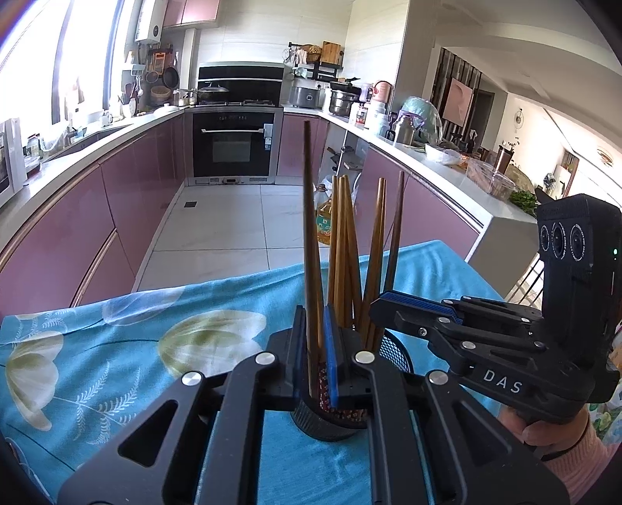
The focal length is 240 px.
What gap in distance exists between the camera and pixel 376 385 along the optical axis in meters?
0.065

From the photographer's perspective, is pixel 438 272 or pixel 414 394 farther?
pixel 438 272

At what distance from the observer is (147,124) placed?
98.4cm

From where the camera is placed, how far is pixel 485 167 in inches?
28.32

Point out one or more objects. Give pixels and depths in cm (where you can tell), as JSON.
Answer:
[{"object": "black mesh holder", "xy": [392, 349]}, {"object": "oven", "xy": [233, 147], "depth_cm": 199.6}, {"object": "blue flowery cloth", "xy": [116, 349]}, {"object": "chopsticks", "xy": [341, 248], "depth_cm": 16.0}]

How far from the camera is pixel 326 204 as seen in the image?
1568mm

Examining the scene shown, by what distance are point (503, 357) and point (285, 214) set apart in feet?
6.263

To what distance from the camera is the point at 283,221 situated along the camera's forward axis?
6.006ft

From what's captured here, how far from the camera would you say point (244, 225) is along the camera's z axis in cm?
171.4

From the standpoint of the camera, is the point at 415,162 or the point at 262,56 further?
the point at 262,56

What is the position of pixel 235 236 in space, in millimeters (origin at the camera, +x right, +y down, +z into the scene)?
(-538, -100, 1595)

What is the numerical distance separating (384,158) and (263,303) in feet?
3.263

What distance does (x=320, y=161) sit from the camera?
211.6 cm

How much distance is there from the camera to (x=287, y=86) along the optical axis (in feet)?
6.915

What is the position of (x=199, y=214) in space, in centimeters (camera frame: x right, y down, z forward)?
(-90.1, -28.6, 173.4)

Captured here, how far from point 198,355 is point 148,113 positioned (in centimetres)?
225.0

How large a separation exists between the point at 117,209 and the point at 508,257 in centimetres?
163.0

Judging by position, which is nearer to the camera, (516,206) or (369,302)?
(369,302)
